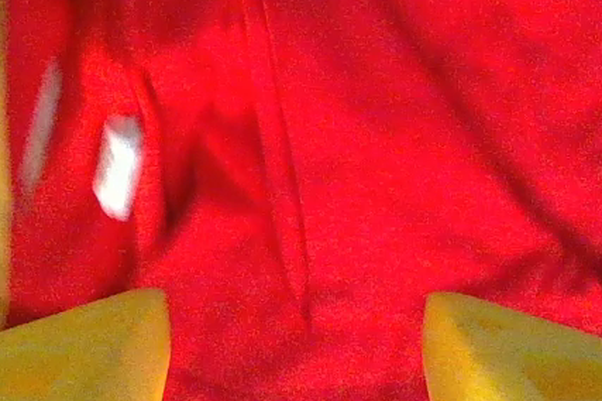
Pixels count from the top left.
end effector advance needed to reach the red cloth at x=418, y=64: 11.3 centimetres.
wrist-cam fingertip alignment to the red cloth: Right: 4.2 centimetres / up: 0.3 centimetres.
